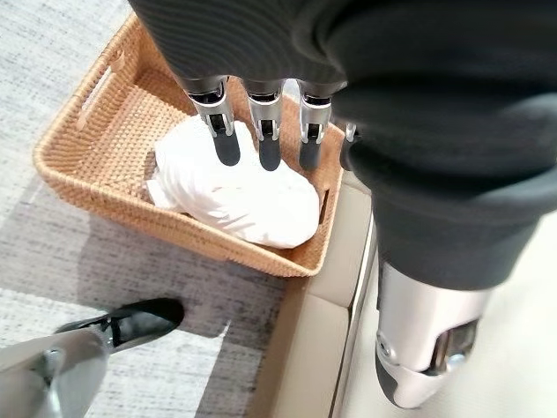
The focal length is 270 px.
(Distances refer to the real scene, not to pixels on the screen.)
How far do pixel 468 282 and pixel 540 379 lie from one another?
0.38 m

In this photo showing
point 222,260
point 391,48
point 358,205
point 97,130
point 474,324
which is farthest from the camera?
point 222,260

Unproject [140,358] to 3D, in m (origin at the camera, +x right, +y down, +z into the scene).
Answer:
(-0.241, 0.262, 0.474)

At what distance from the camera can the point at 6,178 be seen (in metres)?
0.46

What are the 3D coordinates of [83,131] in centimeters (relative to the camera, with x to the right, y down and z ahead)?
(-25.5, -10.0, 37.2)

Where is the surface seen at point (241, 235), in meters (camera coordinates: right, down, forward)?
(-0.059, 0.042, 0.441)

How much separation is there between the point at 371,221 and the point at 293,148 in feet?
0.69

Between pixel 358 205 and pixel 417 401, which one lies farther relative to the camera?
pixel 358 205

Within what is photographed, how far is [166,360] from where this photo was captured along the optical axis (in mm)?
489

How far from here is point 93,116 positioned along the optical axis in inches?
15.04

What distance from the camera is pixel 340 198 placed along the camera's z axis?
0.49 meters

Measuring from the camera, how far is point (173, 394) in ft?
1.58

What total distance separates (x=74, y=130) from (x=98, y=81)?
7.0 centimetres

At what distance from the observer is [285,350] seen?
394 mm

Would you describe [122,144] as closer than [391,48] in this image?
No

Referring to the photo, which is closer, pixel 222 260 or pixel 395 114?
pixel 395 114

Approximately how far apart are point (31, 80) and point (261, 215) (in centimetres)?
48.7

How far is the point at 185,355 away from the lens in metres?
0.50

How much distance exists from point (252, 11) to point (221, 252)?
0.41 m

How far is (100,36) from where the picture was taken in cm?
59.5

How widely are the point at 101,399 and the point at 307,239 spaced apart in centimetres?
42.6

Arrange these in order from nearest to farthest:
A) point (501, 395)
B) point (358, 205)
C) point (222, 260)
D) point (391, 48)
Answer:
point (391, 48) → point (501, 395) → point (358, 205) → point (222, 260)

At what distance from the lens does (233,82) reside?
1.526ft
